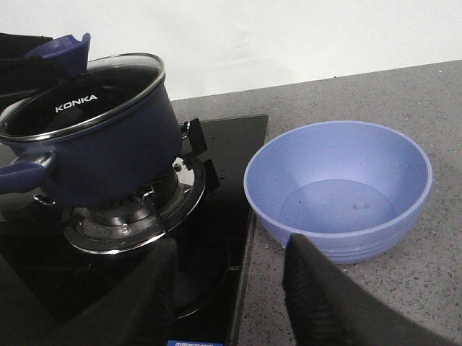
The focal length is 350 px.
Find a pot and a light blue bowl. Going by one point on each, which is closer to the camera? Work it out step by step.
Pot: pixel (94, 138), depth ≈ 29.7 cm
Light blue bowl: pixel (345, 184), depth ≈ 36.2 cm
Compare the depths: 29.7 < 36.2
Answer: pot
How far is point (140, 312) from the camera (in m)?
0.072
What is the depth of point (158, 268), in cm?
9.0
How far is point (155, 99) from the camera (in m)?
0.329
